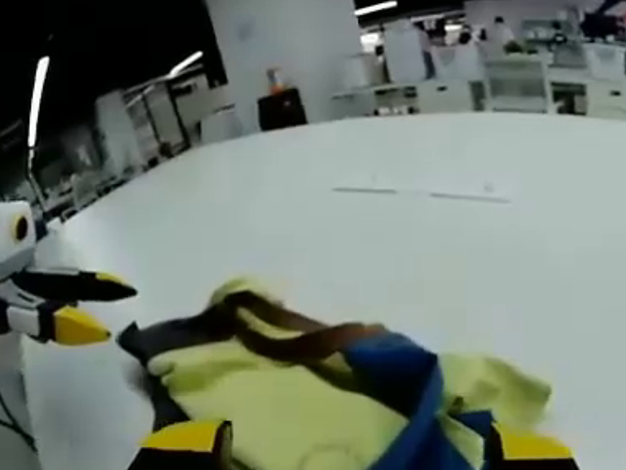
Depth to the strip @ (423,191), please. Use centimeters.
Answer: 48.3
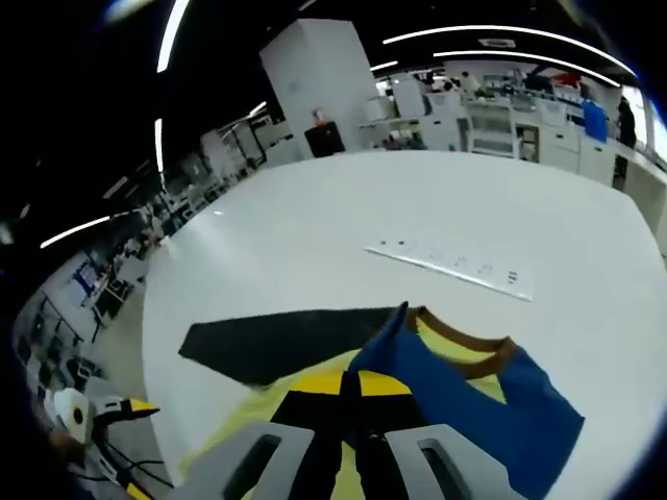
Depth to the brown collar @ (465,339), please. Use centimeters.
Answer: 22.0
